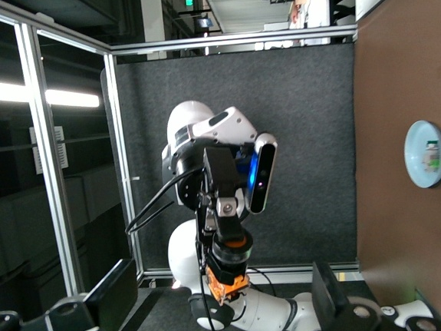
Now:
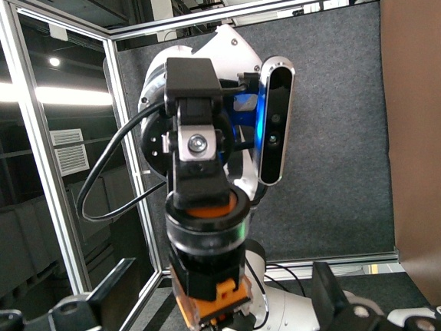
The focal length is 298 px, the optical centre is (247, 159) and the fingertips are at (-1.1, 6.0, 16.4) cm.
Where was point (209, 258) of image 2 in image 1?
[232, 265]
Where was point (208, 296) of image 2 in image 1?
[230, 283]
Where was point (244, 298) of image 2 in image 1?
[245, 285]
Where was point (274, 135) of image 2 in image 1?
[261, 182]
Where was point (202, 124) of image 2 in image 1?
[229, 197]
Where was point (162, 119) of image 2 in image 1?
[194, 176]
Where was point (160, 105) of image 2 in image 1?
[195, 170]
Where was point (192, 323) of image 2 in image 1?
[219, 296]
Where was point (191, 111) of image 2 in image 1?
[223, 189]
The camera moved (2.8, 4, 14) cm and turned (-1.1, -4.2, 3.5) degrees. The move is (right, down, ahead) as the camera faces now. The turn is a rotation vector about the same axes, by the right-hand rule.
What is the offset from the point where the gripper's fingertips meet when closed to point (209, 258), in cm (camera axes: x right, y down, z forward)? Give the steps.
In image 1: (232, 265)
Lens distortion: small
Corrected for the turn = (232, 265) rotated by (1.1, 4.2, -3.5) degrees = (260, 259)
Parallax in x = 260 - 209 = 51 px
Pixels from centre = 260 - 247 = 13 px
Depth = (focal length * move right - pixels from centre * move ahead) / parallax = (298 * 2.8 - 13 * 14) / 51 = (834.4 - 182) / 51 = 652.4 / 51 = 12.8 cm
Right of the camera = (x - centre x) * depth / focal length = (209 - 247) * 12.8 / 298 = -1.6 cm
Down from the camera = (y - centre y) * depth / focal length = (258 - 159) * 12.8 / 298 = 4.3 cm
From the fingertips = (right, down, depth) - fingertips = (-1.6, 4.3, 12.8) - (-1.1, 6.0, 16.4) = (-0.5, -1.7, -3.6) cm
Between the fingers? no
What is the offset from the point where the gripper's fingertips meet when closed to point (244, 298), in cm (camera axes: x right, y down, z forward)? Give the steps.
In image 1: (245, 285)
Lens distortion: small
Corrected for the turn = (245, 285) rotated by (1.1, 4.2, -3.5) degrees = (274, 278)
Parallax in x = 274 - 244 = 30 px
Pixels from centre = 274 - 247 = 27 px
Depth = (focal length * move right - pixels from centre * move ahead) / parallax = (298 * 2.8 - 27 * 14) / 30 = (834.4 - 378) / 30 = 456.4 / 30 = 15.2 cm
Right of the camera = (x - centre x) * depth / focal length = (244 - 247) * 15.2 / 298 = -0.2 cm
Down from the camera = (y - centre y) * depth / focal length = (298 - 159) * 15.2 / 298 = 7.1 cm
From the fingertips = (right, down, depth) - fingertips = (-0.2, 7.1, 15.2) - (-1.1, 6.0, 16.4) = (0.9, 1.1, -1.2) cm
Between the fingers? maybe
